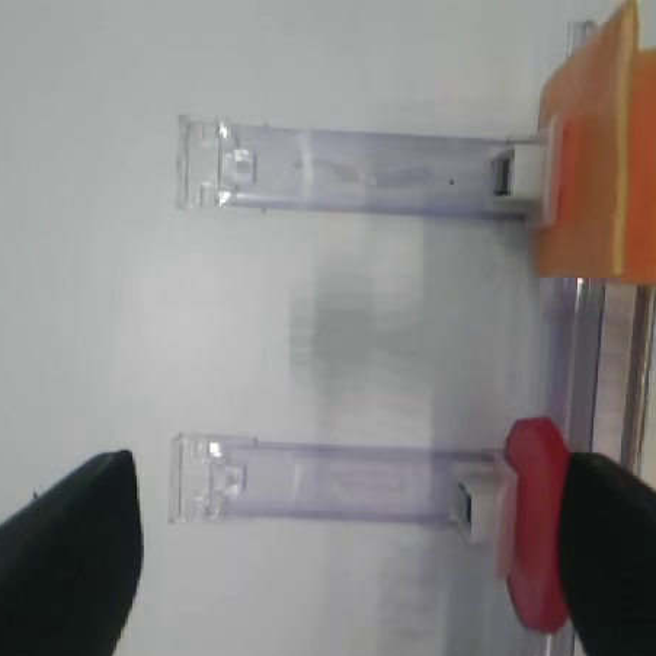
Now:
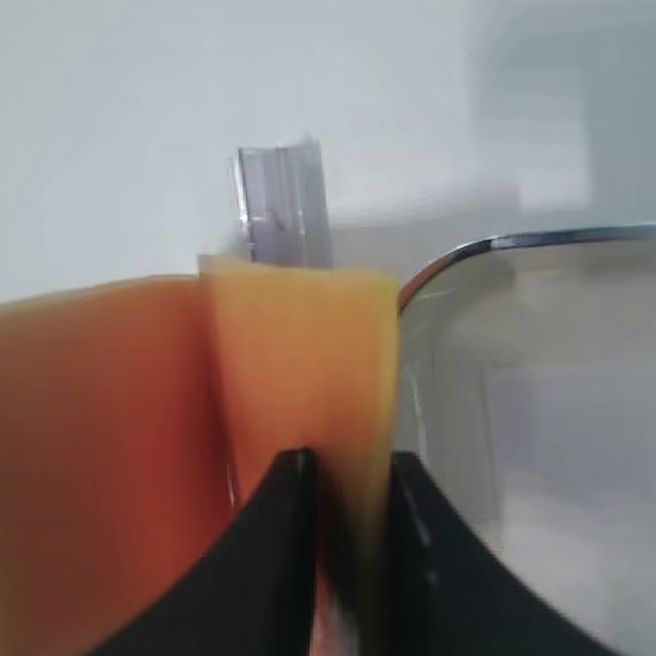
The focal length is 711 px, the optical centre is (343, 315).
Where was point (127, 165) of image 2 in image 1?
[502, 23]
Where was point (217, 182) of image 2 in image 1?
[556, 41]
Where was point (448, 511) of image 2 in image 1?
on the gripper
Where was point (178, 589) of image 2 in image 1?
on the gripper
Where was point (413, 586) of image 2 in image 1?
on the gripper
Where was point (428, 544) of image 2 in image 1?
on the gripper
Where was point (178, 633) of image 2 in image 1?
on the gripper
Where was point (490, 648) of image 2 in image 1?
on the gripper
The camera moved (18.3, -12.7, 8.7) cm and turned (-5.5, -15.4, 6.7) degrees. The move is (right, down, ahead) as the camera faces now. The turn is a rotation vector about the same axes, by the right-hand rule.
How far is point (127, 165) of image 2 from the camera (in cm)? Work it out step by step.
Match in image 1: (502, 23)
Lens distortion: small
Corrected for the turn = (502, 23) rotated by (5.5, 15.4, -6.7) degrees = (688, -127)
Shift in x = 688 − 127 = 561 px
Pixels from centre = 688 − 343 = 345 px
Depth = (focal length × move right − pixels from centre × move ahead) ÷ shift = (711 × 18.3 − 345 × 8.7) ÷ 561 = (13011.3 − 3001.5) ÷ 561 = 10009.8 ÷ 561 = 17.8 cm
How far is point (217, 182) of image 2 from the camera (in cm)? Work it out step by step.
Match in image 1: (556, 41)
Lens distortion: small
Corrected for the turn = (556, 41) rotated by (5.5, 15.4, -6.7) degrees = (759, -122)
Shift in x = 759 − 217 = 542 px
Pixels from centre = 759 − 343 = 416 px
Depth = (focal length × move right − pixels from centre × move ahead) ÷ shift = (711 × 18.3 − 416 × 8.7) ÷ 542 = (13011.3 − 3619.2) ÷ 542 = 9392.1 ÷ 542 = 17.3 cm
